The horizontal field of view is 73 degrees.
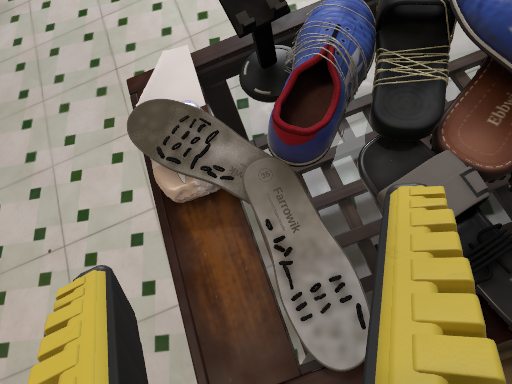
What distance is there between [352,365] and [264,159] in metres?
0.215

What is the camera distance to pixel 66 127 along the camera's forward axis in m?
1.028

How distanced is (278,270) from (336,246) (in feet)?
0.204

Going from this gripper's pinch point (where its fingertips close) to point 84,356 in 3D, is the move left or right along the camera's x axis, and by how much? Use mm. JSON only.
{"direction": "left", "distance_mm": 42}

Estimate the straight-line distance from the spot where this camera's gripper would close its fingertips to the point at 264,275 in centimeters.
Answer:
22.2

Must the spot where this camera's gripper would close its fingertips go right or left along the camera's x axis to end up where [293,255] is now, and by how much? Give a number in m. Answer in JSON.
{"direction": "right", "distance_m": 0.039}

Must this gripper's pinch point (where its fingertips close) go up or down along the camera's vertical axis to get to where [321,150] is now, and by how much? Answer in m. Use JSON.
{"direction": "up", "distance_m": 0.069}

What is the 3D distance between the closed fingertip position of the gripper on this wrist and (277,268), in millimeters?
214

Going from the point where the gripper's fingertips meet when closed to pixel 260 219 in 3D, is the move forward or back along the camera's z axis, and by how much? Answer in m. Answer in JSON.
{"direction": "forward", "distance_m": 0.222}

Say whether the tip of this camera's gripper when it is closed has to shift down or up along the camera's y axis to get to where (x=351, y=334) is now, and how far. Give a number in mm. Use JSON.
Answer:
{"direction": "down", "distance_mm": 103}

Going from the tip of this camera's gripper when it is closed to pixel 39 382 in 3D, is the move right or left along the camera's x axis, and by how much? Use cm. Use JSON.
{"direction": "left", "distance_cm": 5.1}

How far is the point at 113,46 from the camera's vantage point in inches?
44.04

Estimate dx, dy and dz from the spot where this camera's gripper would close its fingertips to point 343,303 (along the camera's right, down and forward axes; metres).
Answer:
(0.083, 0.079, 0.187)

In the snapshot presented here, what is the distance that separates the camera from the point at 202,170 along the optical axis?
0.373m

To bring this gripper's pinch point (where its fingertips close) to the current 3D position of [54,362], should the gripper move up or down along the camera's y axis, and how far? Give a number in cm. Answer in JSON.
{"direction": "down", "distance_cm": 1.8}

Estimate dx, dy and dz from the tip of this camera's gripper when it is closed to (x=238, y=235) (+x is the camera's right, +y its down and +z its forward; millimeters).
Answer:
(-17, 21, 234)

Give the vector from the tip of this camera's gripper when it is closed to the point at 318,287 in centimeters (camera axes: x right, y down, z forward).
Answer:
(6.1, 6.6, 19.4)

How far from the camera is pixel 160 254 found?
83.0 centimetres

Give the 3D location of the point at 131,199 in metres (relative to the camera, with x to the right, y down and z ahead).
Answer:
(-0.323, 0.019, 0.899)

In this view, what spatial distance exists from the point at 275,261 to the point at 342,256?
6.6cm
